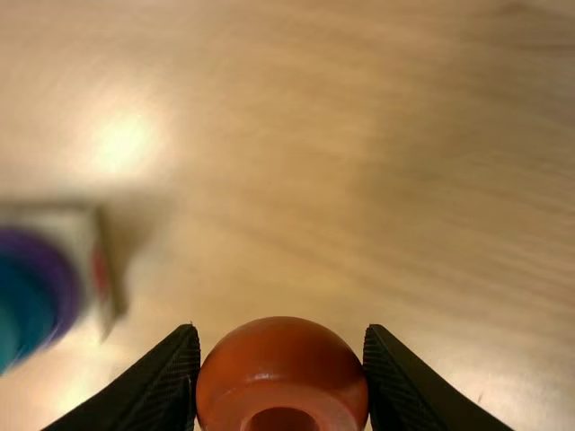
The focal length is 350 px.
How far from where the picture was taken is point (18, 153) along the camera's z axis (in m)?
0.200

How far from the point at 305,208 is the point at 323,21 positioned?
0.330 feet

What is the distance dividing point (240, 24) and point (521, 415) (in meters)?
0.327

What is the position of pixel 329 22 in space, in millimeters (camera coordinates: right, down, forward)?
(24, -99, 176)

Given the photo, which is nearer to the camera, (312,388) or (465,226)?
(312,388)

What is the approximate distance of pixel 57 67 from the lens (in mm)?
185

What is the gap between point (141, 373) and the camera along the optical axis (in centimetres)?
6.6

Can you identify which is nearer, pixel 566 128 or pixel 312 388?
pixel 312 388

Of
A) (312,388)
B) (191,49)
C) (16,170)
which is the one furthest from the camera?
(16,170)

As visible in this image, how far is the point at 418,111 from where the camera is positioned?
0.190 m

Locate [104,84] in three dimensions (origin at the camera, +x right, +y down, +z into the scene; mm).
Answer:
(-96, -72, 188)

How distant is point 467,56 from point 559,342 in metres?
0.202

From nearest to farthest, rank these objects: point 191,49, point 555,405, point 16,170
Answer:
point 191,49
point 16,170
point 555,405

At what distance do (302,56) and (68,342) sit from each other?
0.797 ft

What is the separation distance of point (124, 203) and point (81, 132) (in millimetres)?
46

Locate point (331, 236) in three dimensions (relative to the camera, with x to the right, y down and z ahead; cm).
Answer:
(3.1, 1.2, 21.3)

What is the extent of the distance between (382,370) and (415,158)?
149mm

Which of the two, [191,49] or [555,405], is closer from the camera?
[191,49]

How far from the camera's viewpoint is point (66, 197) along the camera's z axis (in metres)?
0.208

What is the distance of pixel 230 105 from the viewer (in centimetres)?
19.0

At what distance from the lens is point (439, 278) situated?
0.222 m

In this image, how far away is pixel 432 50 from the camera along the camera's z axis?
0.180 m

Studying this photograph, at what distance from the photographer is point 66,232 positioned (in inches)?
7.60
